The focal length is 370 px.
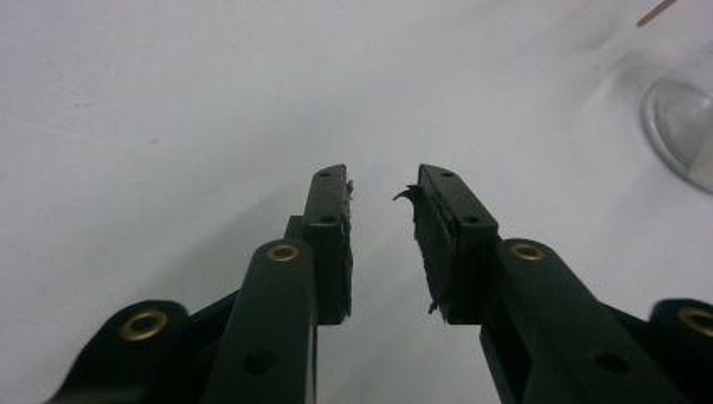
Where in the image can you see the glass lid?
(685, 127)

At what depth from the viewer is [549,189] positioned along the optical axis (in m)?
0.175

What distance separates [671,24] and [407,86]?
0.678ft

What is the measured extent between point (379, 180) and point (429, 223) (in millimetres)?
68

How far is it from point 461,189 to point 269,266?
52mm

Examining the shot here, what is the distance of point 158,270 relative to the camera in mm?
129

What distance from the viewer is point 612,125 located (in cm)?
19.9

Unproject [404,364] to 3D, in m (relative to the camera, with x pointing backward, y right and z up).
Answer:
(-0.133, 0.017, -0.059)

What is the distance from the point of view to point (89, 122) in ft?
0.473

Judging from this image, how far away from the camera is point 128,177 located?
13.9 cm

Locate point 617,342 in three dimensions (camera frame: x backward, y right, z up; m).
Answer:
(-0.052, 0.038, -0.020)

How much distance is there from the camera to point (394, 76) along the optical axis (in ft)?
0.597

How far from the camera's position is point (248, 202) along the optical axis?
0.144 metres

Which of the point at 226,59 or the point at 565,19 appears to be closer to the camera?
the point at 226,59

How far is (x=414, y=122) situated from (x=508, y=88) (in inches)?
2.42

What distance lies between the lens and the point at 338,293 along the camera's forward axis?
3.09 inches

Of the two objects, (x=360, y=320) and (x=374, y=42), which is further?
(x=374, y=42)
